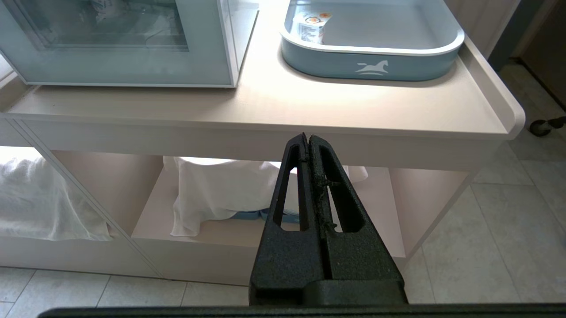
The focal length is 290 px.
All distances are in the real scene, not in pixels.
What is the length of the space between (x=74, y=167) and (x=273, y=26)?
55.8cm

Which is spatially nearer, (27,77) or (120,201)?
(27,77)

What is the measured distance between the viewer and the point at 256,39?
0.63 metres

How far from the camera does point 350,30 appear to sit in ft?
2.14

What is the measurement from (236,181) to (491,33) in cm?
100.6

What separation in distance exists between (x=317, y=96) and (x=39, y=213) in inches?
37.14

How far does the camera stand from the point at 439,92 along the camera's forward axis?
50.0 cm

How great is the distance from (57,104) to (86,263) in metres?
0.87

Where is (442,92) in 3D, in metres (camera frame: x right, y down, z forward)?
(0.279, -0.118, 0.500)

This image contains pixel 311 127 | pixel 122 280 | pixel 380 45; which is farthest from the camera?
pixel 122 280

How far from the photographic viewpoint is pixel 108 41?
448mm

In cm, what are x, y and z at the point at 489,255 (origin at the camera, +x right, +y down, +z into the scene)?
(89.7, 41.5, 124.0)

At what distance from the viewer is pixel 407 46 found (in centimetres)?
60.0

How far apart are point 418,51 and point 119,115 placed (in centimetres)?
51.2

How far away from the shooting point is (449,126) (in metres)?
0.45

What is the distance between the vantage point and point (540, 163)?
59.39 inches

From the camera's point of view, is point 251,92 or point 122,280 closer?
point 251,92

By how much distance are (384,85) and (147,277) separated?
117.6cm

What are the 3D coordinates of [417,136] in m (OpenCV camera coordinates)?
(0.211, -0.037, 0.451)

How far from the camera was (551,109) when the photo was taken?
72.57 inches

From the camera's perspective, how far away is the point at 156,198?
95.8cm

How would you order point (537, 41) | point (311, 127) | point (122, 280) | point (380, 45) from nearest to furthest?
point (311, 127) → point (380, 45) → point (122, 280) → point (537, 41)
